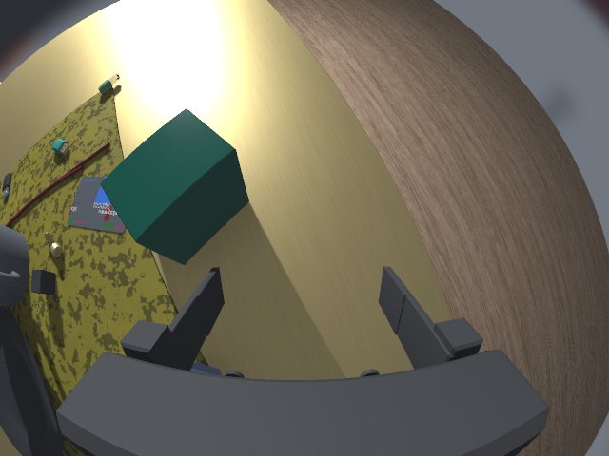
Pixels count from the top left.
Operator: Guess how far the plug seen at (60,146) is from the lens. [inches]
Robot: 7.1 inches.
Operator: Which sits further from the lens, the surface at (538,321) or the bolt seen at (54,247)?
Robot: That's the surface at (538,321).
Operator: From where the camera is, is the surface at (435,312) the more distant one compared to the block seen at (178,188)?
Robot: yes
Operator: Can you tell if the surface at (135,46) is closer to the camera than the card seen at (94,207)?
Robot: no
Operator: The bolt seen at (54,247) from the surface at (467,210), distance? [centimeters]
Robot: roughly 170.0 centimeters
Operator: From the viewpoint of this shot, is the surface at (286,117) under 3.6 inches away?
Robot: no
